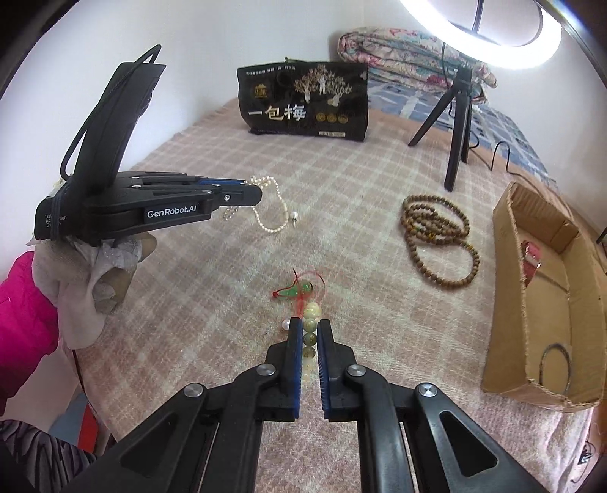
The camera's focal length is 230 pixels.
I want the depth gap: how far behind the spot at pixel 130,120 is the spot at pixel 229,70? 389 mm
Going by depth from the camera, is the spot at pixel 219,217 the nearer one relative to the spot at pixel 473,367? No
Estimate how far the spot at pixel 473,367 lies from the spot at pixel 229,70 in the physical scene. 800 mm
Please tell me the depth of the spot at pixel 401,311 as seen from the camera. 187 mm
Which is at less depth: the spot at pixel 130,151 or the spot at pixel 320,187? The spot at pixel 320,187
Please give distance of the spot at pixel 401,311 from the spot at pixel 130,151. 587 mm
